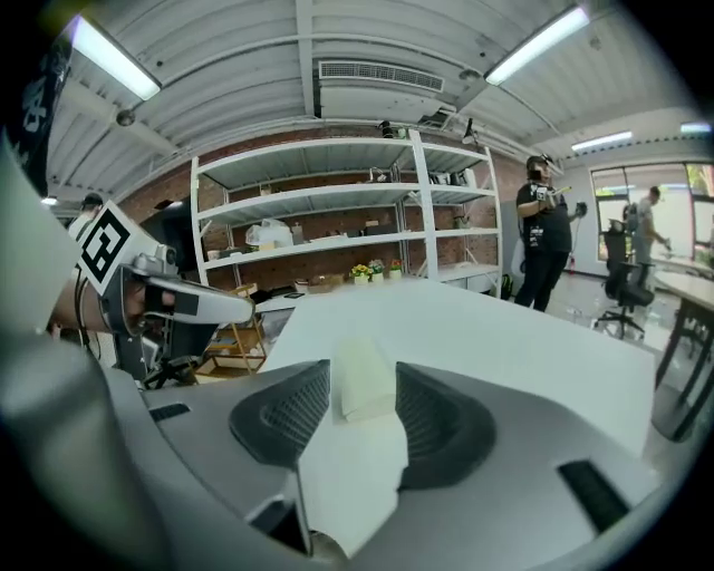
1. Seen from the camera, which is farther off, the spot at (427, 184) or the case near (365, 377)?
Probably the spot at (427, 184).
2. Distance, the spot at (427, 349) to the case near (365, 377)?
Around 0.12 m.
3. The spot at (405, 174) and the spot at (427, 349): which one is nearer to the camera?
The spot at (427, 349) is the nearer one.
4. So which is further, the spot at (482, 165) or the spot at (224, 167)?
The farther one is the spot at (482, 165).
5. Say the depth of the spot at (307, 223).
Estimated at 1.78 m.
